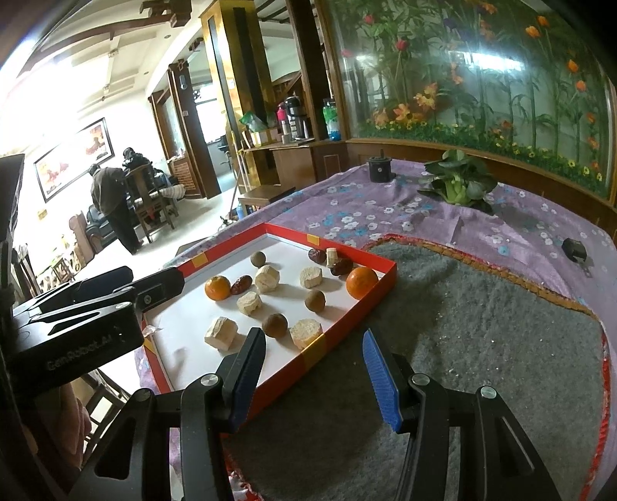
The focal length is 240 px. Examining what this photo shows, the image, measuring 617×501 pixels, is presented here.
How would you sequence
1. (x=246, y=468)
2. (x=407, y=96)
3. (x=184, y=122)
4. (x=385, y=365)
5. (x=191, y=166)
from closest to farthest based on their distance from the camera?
(x=385, y=365) → (x=246, y=468) → (x=407, y=96) → (x=184, y=122) → (x=191, y=166)

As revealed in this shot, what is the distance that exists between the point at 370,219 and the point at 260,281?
24.5cm

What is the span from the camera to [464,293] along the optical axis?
23.4 centimetres

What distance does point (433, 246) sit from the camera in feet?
0.984

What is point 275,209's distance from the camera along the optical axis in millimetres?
505

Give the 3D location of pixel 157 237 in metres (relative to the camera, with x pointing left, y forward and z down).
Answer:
(2.050, 2.681, -0.491)

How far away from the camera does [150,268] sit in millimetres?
2025

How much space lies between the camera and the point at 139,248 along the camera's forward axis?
8.320 ft

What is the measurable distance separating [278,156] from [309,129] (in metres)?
0.322

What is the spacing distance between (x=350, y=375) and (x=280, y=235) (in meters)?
0.270

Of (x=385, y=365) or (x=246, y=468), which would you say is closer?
(x=385, y=365)

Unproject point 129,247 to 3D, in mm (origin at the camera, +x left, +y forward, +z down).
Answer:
(2345, 2415, -341)

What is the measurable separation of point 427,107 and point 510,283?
4.163 feet

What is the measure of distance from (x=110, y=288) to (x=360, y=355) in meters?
0.222

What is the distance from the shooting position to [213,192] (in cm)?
349.5

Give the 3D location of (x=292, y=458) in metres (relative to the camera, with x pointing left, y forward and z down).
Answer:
(0.014, 0.139, 0.139)

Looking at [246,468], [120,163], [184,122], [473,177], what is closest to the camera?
[246,468]

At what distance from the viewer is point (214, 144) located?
11.989 ft

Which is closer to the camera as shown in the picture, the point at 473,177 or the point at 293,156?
the point at 473,177

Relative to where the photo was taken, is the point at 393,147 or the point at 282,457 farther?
the point at 393,147

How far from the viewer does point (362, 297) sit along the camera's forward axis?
212 millimetres

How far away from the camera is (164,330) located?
0.251 meters

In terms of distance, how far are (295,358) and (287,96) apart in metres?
2.244
